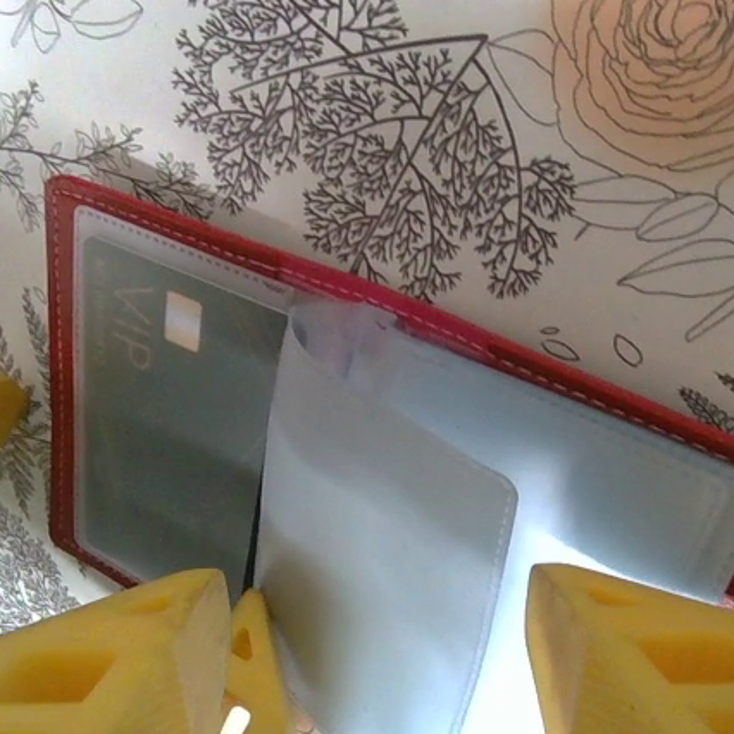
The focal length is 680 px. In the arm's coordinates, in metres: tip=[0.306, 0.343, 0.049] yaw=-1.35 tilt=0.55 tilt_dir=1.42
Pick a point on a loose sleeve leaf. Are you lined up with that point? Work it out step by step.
Loose sleeve leaf: at (383, 548)
Spot straight below the gripper: (430, 540)
Gap right in the image ≈ -0.008 m
Gap up in the image ≈ -0.003 m
Image right, in the arm's axes = (cos(yaw), sin(yaw)) = (cos(-1.35), sin(-1.35)) = (0.219, -0.976)
Image up, in the arm's axes = (-sin(yaw), cos(yaw)) = (0.976, 0.219)
Move = gap right × image right + gap up × image up = -0.008 × (0.219, -0.976) + (-0.003) × (0.976, 0.219) = (-0.005, 0.007) m
Target = tip + move = (0.306, 0.343) + (-0.005, 0.007) = (0.301, 0.350) m
Length of the move = √((-0.005)² + 0.007²) = 0.009 m
Lined up (within 0.02 m)? 0.009 < 0.02, so yes
